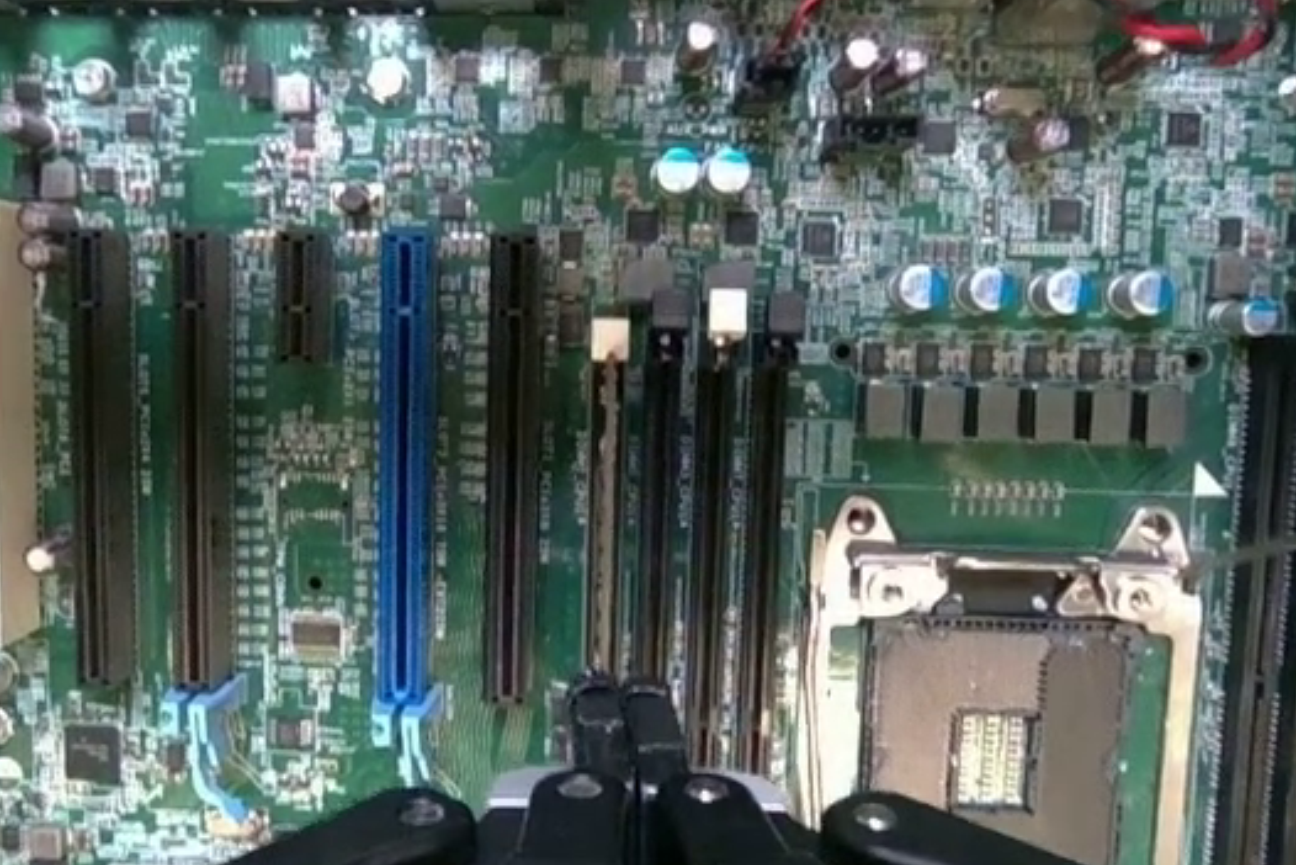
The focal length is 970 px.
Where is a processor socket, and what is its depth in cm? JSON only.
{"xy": [991, 718], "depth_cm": 19.0}
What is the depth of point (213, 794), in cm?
18.5
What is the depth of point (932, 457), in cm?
18.8
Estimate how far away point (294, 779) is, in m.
0.200
